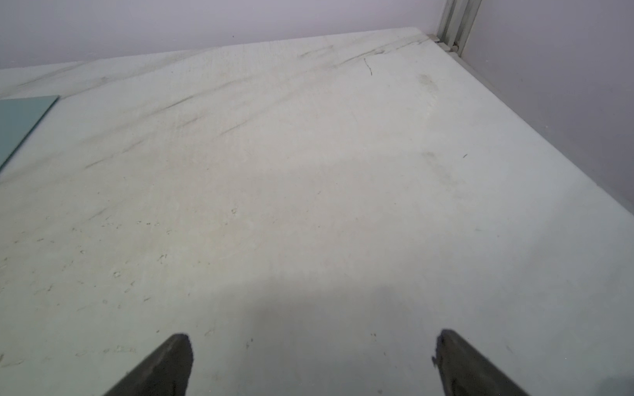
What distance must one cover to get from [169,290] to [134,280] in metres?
0.022

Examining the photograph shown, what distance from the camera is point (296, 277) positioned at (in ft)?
0.489

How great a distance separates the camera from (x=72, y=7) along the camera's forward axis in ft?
0.936

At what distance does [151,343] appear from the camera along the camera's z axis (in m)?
0.127

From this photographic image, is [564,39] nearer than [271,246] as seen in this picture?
No

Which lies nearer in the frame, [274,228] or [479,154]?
[274,228]

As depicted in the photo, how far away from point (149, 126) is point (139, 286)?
0.144 m

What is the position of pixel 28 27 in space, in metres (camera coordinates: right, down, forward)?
(-0.328, -0.181, 0.287)

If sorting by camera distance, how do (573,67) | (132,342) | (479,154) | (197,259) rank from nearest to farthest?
(132,342) < (197,259) < (479,154) < (573,67)

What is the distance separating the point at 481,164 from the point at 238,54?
0.285 metres

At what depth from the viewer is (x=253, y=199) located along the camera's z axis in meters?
0.182

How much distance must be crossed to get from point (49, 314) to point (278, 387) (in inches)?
4.97

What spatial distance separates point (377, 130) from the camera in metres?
0.231

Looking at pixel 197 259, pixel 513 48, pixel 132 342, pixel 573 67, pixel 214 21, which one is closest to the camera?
pixel 132 342

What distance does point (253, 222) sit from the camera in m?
0.171

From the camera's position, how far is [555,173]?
204 millimetres

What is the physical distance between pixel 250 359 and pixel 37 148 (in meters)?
0.243

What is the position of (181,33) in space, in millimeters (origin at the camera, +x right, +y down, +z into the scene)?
(-172, -193, 324)

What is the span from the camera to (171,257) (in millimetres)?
154

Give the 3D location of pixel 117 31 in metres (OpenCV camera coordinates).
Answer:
(-0.242, -0.187, 0.307)

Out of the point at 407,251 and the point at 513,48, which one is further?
the point at 513,48

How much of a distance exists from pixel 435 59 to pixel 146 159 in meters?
0.327

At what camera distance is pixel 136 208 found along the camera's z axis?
0.572ft
